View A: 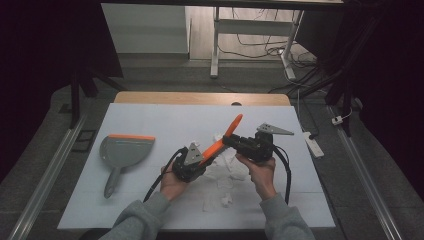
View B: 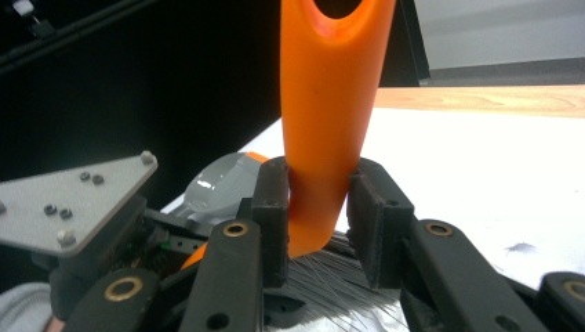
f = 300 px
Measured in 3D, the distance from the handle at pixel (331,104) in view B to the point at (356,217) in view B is 3.5 cm.
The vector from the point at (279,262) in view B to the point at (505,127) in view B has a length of 35.1 cm.
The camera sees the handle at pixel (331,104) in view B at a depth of 8.0 cm.
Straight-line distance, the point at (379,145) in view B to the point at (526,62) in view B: 154.9 cm.
